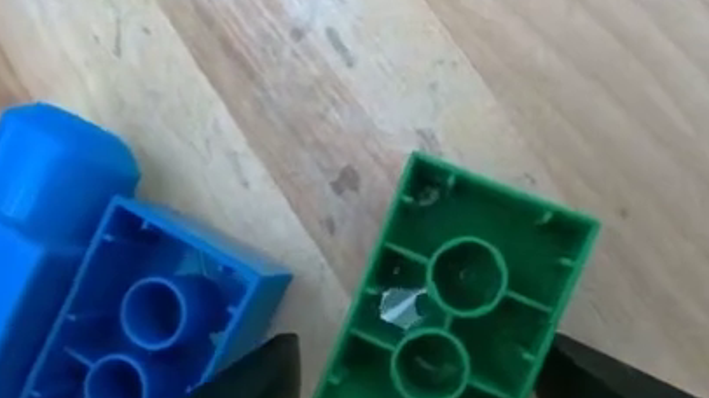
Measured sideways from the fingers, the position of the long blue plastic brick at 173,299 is 4.6 centimeters left.
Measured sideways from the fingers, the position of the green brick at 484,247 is 0.9 centimeters right.
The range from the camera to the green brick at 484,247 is 8.7 centimeters.
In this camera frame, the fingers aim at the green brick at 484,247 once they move up.
